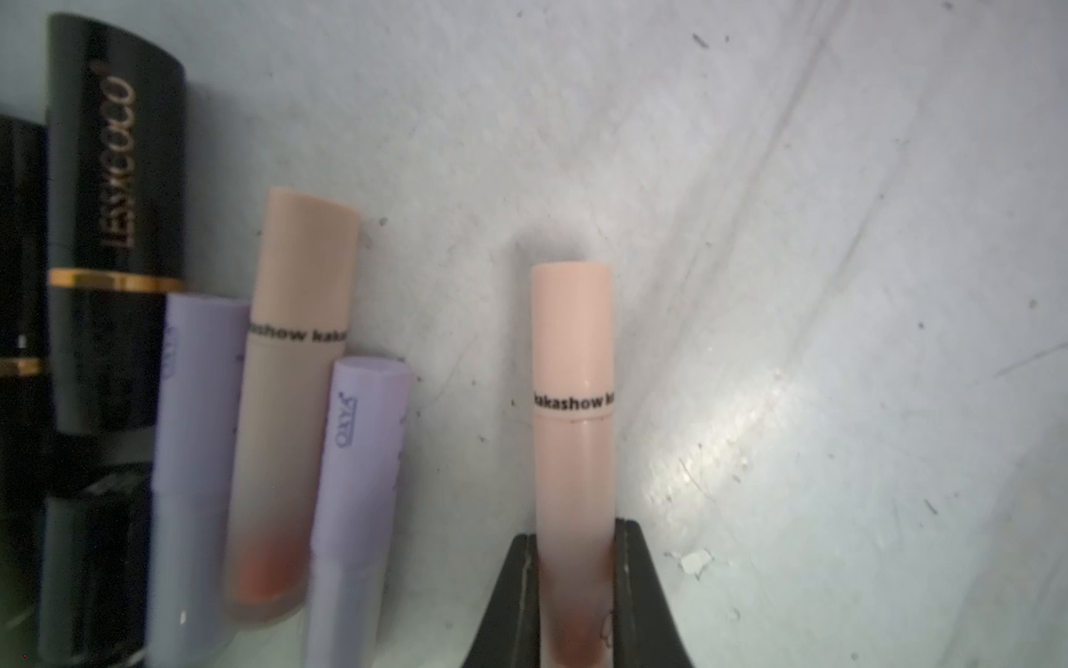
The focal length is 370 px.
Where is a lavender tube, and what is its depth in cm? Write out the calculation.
Location: (357, 491)
Edge pixels: (316, 509), (393, 519)
Span in the image = sqrt((393 - 316)**2 + (519 - 509)**2) = 78 px
Real span ~ 1.7 cm
Depth = focal length * real span / span in the image = 370 * 1.7 / 78 = 8.1 cm
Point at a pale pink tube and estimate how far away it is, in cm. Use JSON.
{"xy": [572, 405], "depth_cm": 7.6}
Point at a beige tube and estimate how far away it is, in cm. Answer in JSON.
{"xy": [295, 376], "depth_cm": 8.2}
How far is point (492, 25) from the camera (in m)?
0.087
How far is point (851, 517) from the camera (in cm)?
10.1
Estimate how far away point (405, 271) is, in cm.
9.1
